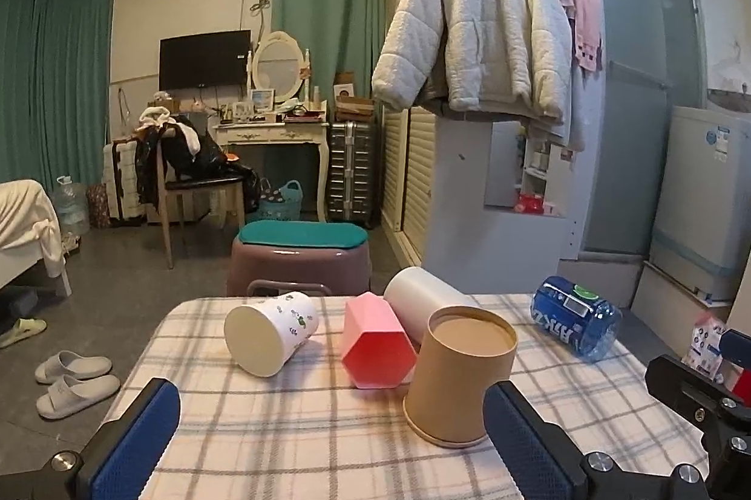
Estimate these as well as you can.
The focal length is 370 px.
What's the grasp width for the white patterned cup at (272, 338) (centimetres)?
Side to side, the width of the white patterned cup at (272, 338) is about 6.2 centimetres.
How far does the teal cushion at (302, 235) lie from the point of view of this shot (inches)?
Along the camera's viewing axis, the teal cushion at (302, 235) is 34.4 inches out.
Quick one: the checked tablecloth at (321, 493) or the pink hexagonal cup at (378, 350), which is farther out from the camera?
When the pink hexagonal cup at (378, 350) and the checked tablecloth at (321, 493) are compared by camera distance, the farther is the pink hexagonal cup.
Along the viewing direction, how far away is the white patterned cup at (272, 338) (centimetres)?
The depth of the white patterned cup at (272, 338) is 32.2 centimetres.
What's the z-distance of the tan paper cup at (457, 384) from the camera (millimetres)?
The range from the camera to the tan paper cup at (457, 384) is 246 millimetres.
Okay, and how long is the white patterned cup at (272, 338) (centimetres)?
Physically, the white patterned cup at (272, 338) is about 9.8 centimetres in length.
